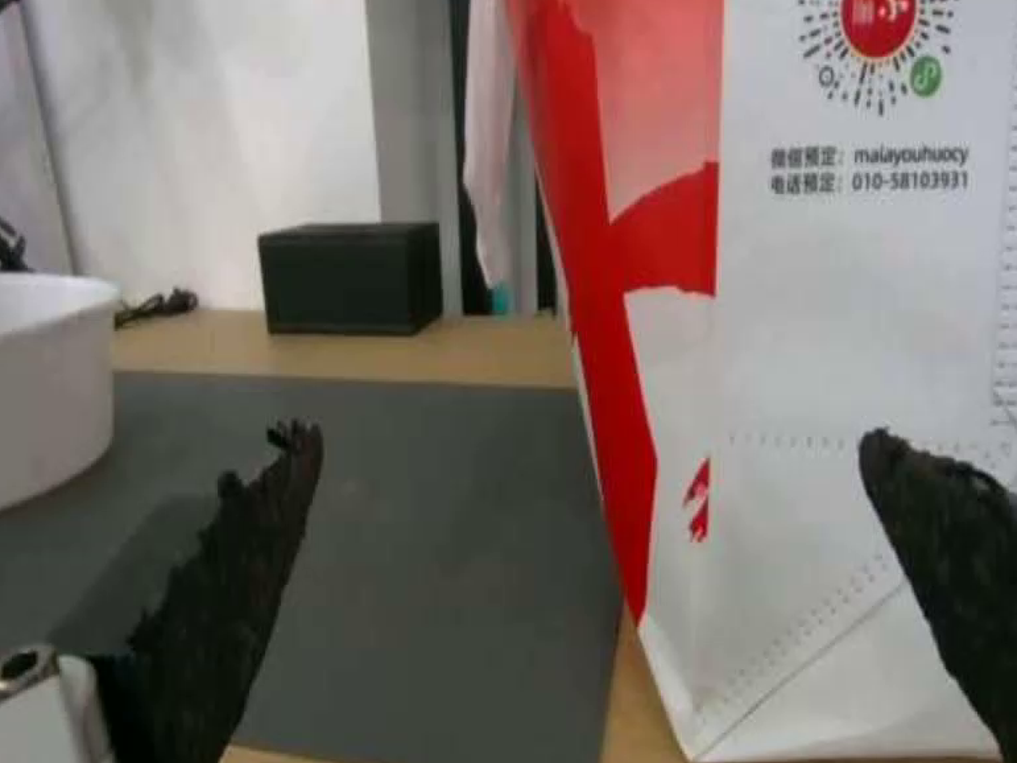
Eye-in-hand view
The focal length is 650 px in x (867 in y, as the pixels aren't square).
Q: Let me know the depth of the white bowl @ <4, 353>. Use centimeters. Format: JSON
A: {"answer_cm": 42.9}
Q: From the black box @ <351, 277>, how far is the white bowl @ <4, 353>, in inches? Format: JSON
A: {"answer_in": 15.6}
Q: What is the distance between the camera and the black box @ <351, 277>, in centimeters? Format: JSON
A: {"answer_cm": 78.8}
